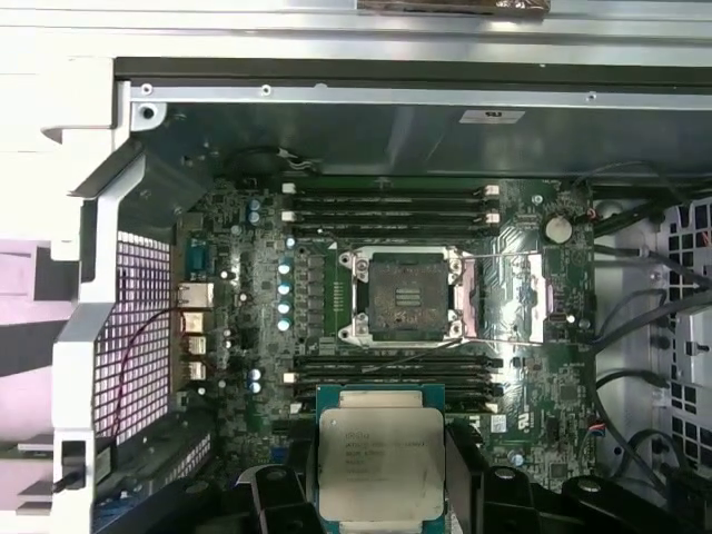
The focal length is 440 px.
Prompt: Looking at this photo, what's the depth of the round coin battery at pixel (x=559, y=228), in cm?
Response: 32.9 cm

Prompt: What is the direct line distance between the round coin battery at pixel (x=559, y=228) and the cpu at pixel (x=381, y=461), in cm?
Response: 25.0 cm

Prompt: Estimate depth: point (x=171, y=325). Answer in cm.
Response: 29.4 cm

